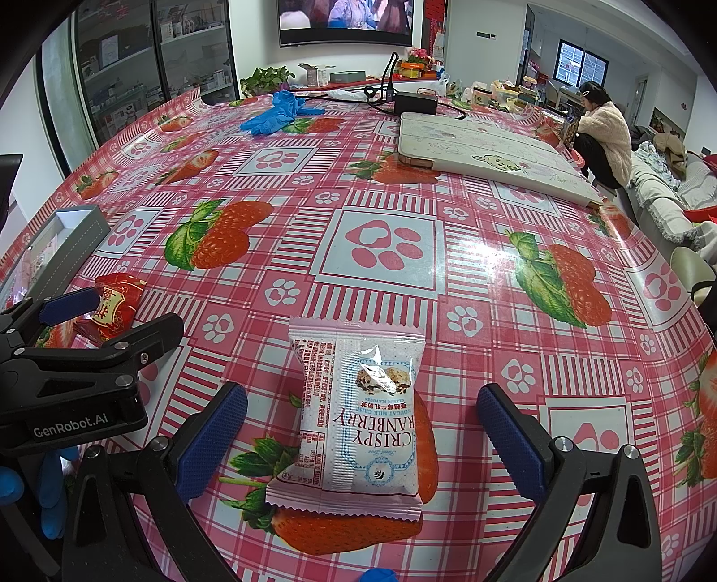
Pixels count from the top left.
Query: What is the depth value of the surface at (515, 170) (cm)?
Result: ~22.1 cm
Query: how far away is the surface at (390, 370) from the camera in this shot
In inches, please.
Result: ~3.9 in
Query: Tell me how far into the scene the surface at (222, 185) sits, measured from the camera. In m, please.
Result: ~0.220 m
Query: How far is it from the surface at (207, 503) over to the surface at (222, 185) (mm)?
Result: ~251 mm
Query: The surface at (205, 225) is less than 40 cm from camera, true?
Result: Yes
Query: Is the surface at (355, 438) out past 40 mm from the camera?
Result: Yes
